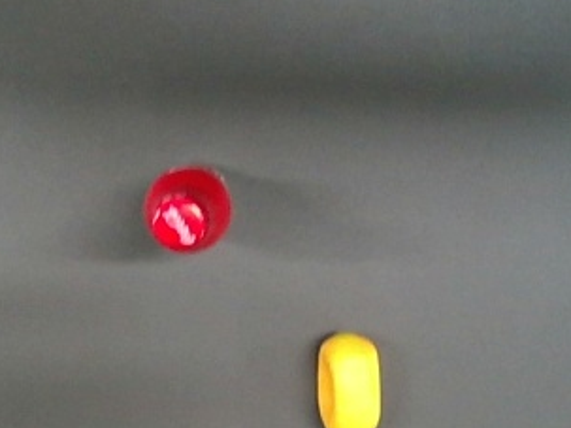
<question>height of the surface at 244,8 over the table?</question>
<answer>0.0 cm</answer>
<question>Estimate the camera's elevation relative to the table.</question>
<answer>53.6 cm</answer>
